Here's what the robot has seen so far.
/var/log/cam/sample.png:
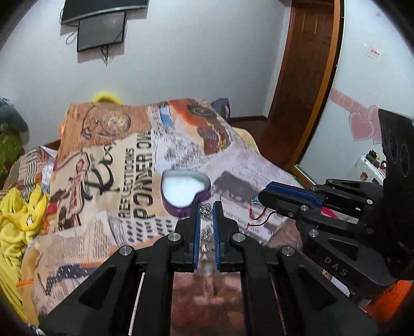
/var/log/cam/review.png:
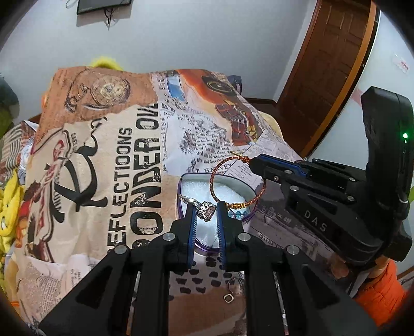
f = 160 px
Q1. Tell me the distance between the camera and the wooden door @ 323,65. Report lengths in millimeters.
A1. Estimated at 1113 millimetres.

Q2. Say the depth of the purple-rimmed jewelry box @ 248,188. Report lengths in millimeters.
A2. Estimated at 197 millimetres.

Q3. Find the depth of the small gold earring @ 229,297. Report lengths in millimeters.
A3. Depth: 124 millimetres.

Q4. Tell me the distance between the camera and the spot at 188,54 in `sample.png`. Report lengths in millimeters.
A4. About 1175 millimetres.

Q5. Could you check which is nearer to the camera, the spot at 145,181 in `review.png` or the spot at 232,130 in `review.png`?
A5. Should be the spot at 145,181 in `review.png`.

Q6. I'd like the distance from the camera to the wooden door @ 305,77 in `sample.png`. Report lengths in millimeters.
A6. Depth: 1378 millimetres.

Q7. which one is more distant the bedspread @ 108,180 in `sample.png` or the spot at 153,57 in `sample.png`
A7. Farther: the spot at 153,57 in `sample.png`

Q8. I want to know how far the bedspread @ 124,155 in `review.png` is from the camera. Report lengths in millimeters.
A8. Its depth is about 212 millimetres.

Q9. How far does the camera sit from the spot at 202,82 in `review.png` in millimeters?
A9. Roughly 556 millimetres from the viewpoint.

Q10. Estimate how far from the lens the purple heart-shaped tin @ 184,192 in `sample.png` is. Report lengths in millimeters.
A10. The depth is 293 millimetres.

